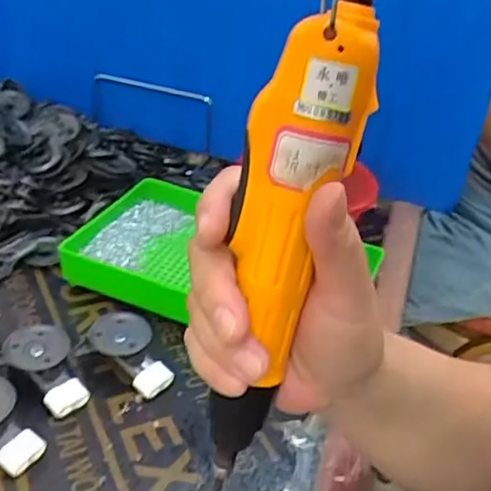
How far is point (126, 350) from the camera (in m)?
0.45
